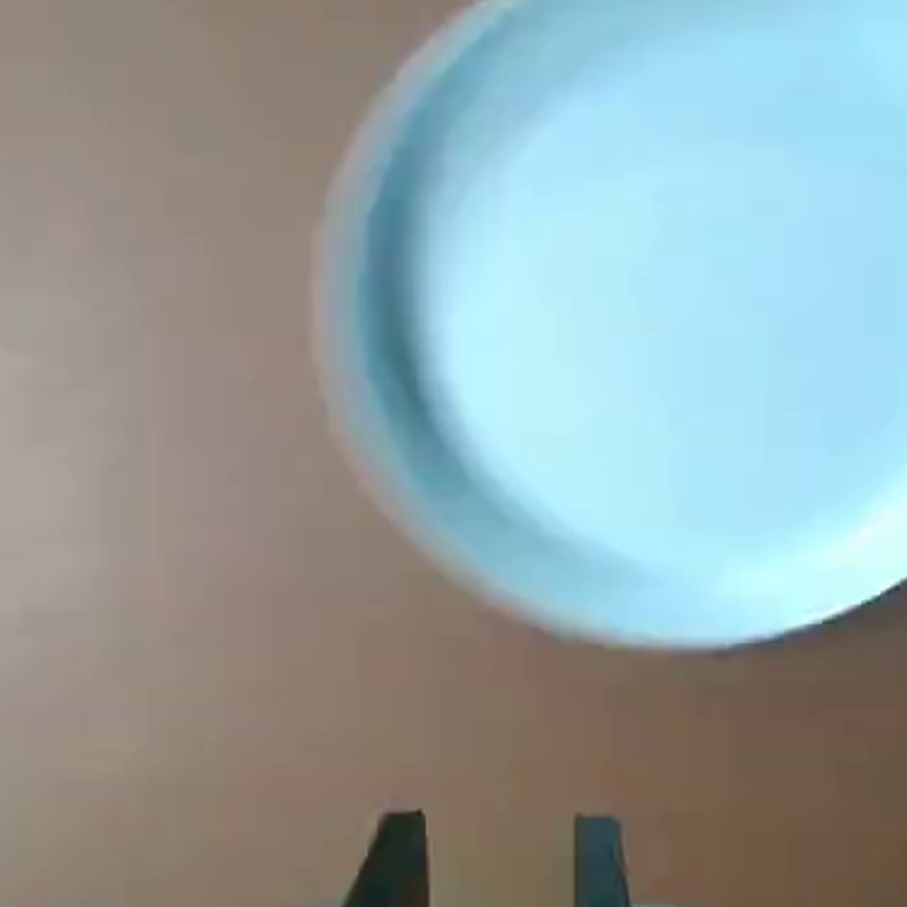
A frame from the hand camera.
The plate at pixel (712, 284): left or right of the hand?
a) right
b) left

a)

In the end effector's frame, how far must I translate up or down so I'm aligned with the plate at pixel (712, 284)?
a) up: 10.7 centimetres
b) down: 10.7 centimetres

a)

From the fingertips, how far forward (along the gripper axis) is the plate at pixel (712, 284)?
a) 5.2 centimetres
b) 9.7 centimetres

b)

